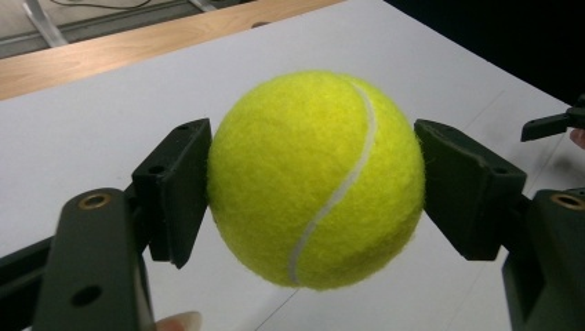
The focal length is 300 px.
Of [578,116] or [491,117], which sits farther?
[491,117]

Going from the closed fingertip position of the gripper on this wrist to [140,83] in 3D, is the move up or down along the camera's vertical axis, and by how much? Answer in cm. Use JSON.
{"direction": "up", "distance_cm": 8.4}

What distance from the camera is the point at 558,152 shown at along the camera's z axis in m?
0.373

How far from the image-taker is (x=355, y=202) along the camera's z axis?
0.075m

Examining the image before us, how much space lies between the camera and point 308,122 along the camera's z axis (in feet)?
0.253

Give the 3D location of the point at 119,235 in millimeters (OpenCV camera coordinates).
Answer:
(-36, 14, 62)

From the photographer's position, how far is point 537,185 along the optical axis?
1.083ft

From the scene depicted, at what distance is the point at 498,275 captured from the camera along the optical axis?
25.2 cm

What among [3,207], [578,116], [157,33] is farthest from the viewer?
[157,33]

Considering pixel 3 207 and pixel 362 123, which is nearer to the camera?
pixel 362 123

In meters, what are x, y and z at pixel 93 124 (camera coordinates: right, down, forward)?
(-0.186, -0.038, 0.278)

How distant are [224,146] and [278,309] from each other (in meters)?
0.156

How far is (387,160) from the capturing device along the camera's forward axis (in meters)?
0.078

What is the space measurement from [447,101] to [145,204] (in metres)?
0.418

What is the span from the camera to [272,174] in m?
0.077

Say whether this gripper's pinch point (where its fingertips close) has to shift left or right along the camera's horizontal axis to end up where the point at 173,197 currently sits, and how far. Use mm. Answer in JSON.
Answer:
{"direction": "left", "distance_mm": 35}

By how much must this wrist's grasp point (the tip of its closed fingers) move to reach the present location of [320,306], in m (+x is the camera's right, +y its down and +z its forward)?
(0.015, 0.104, 0.103)

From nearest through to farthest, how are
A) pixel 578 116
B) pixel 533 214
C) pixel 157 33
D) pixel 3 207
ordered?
1. pixel 533 214
2. pixel 3 207
3. pixel 578 116
4. pixel 157 33

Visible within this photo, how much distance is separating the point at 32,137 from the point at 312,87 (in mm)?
291

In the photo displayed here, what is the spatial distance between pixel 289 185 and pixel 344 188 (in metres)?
0.014

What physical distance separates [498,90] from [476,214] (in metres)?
0.466

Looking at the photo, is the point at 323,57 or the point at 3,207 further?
the point at 323,57

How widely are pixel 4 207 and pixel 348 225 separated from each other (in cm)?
26.6

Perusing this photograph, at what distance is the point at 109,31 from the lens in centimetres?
155.7

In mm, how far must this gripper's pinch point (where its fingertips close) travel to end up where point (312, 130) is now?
32

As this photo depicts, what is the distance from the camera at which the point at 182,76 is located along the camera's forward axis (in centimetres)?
34.0

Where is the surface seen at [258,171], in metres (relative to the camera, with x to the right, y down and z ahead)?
(-0.009, 0.002, 0.079)
